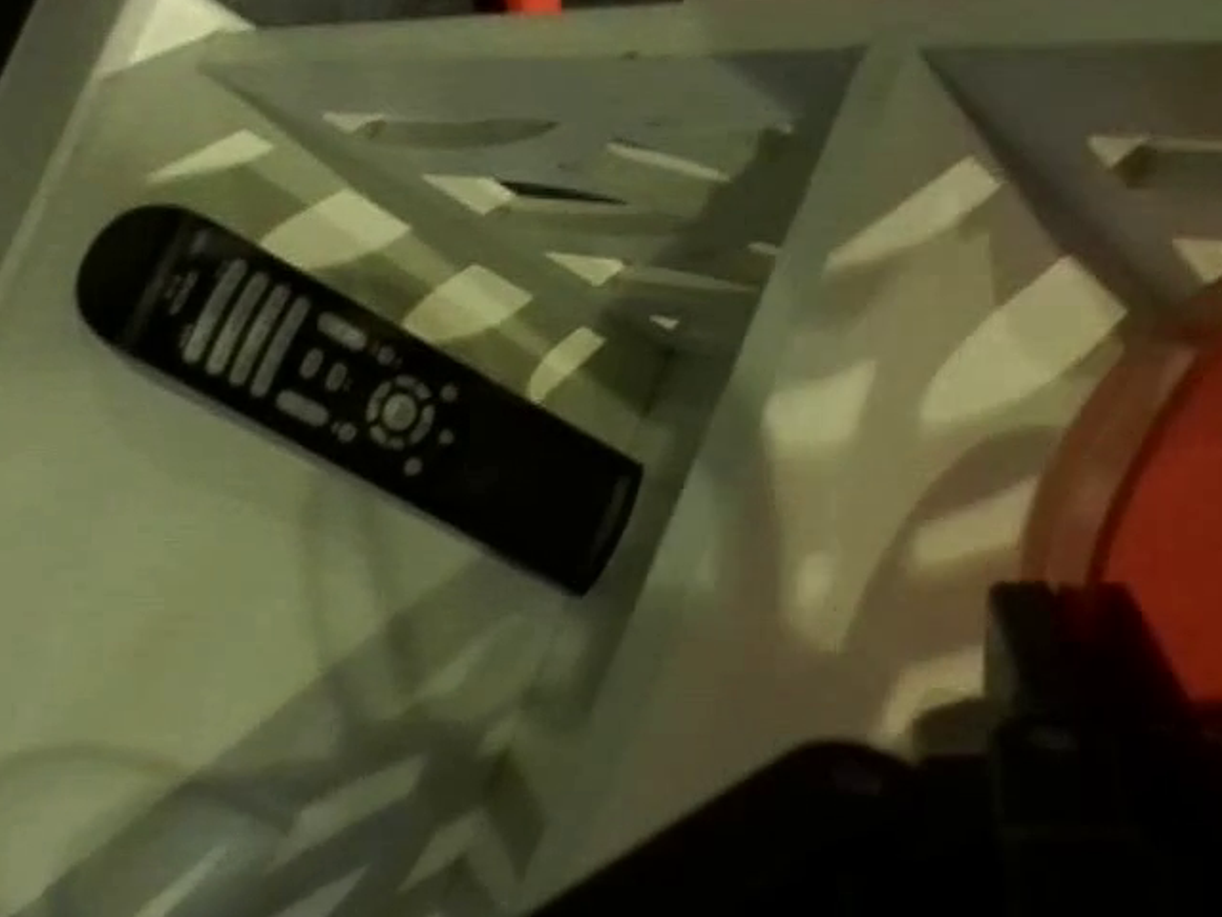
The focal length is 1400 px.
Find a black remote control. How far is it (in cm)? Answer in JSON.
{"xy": [199, 306], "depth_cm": 44.3}
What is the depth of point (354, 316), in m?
0.48
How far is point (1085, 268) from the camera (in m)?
0.30
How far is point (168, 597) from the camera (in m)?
0.49
